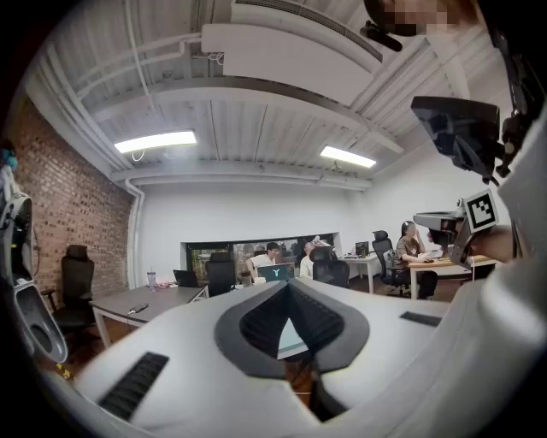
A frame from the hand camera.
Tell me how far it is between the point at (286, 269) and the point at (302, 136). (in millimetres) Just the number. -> 2111
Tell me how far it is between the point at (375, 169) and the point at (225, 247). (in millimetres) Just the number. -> 3978
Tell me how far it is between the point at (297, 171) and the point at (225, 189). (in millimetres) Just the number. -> 1521
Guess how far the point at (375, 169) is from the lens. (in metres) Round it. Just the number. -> 2.67
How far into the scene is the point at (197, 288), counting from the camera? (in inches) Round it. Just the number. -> 48
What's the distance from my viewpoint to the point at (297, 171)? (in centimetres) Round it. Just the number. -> 230
